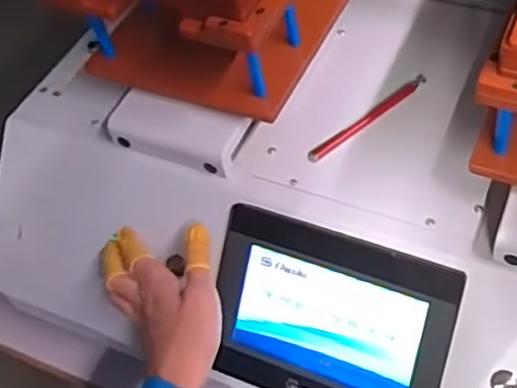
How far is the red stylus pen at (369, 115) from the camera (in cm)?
62.6
